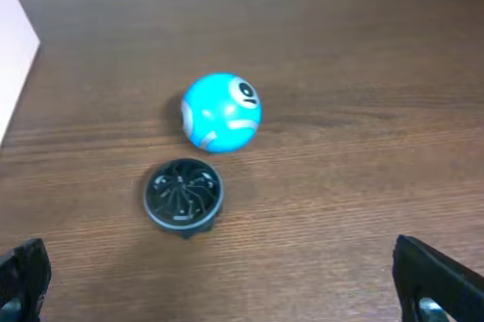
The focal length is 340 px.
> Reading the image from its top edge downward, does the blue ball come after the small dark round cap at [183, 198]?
no
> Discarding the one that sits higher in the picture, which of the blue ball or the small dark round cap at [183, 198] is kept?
the small dark round cap
